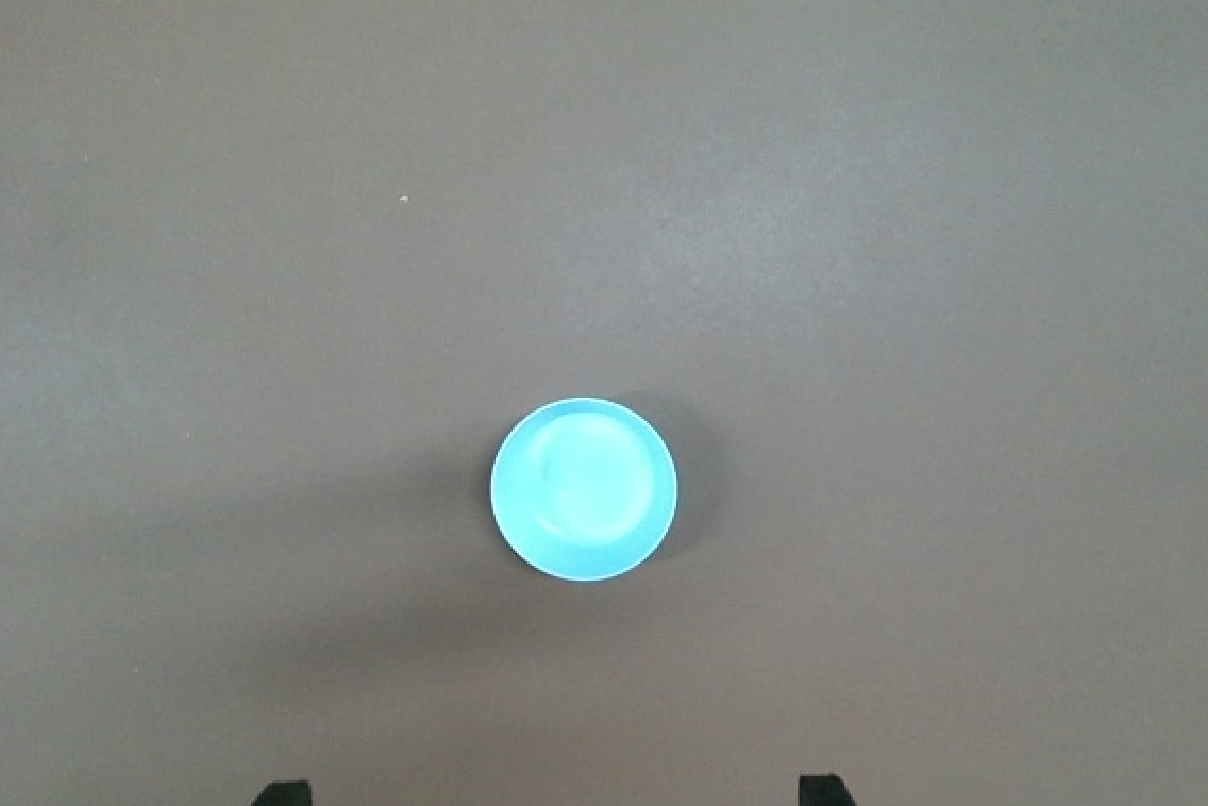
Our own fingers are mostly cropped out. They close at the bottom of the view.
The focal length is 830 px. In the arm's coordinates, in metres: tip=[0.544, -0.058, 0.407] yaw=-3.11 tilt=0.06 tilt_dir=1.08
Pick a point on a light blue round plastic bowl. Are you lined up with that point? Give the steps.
Light blue round plastic bowl: pixel (585, 477)
Going straight down, the gripper lands at: (608, 476)
Offset right in the picture ≈ -0.016 m
Offset up in the picture ≈ 0.000 m
Picture right, in the arm's axes = (cos(yaw), sin(yaw)) = (cos(-3.11), sin(-3.11)) = (-1.000, -0.032)
Picture up, in the arm's axes = (-sin(yaw), cos(yaw)) = (0.032, -1.000)
Move = offset right · picture right + offset up · picture up = -0.016 · (-1.000, -0.032) + 0.000 · (0.032, -1.000) = (0.016, 0.001) m
Target = tip + move = (0.544, -0.058) + (0.016, 0.001) = (0.560, -0.057) m
Distance to move = √(0.016² + 0.001²) = 0.016 m
Lined up (within 0.02 m)? 0.016 < 0.02, so yes
